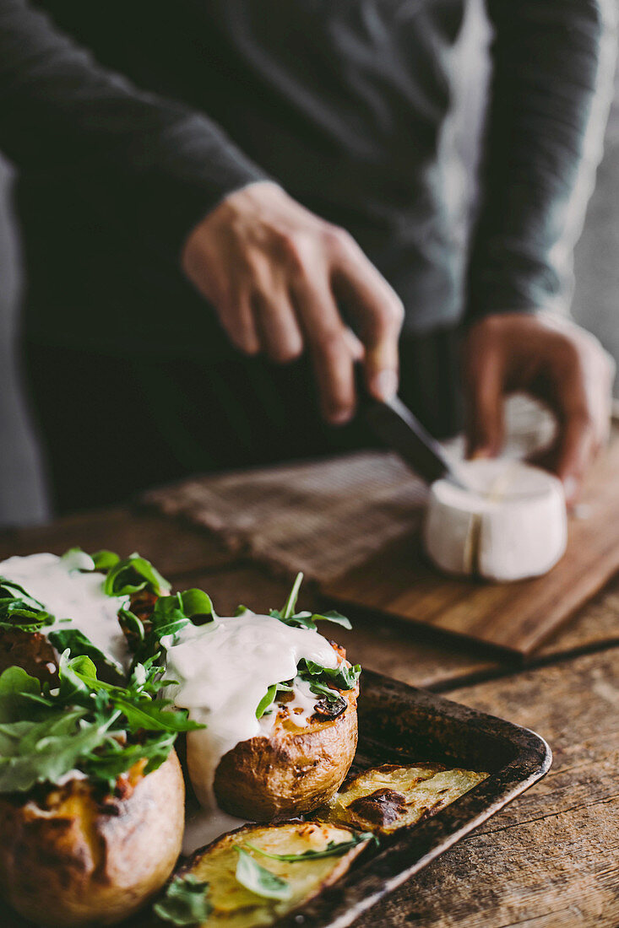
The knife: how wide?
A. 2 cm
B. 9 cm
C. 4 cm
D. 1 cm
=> A.
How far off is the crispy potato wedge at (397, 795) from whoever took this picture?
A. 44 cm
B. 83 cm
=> A.
